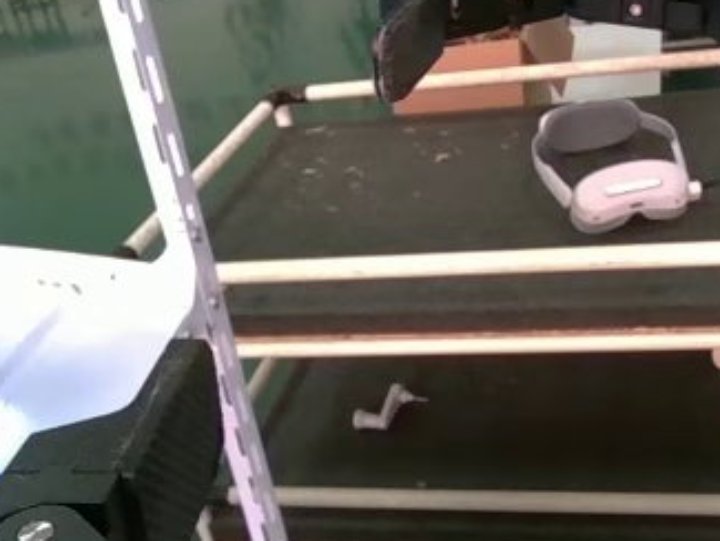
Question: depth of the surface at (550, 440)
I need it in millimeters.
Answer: 1495 mm

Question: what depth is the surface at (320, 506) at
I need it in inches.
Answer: 57.1 in

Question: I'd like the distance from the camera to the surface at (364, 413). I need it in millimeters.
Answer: 1585 mm

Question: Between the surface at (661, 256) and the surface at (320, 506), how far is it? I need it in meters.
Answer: 0.667 m

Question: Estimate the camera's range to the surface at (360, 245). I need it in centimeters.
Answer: 129.9 cm

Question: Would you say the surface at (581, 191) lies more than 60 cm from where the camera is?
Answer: yes

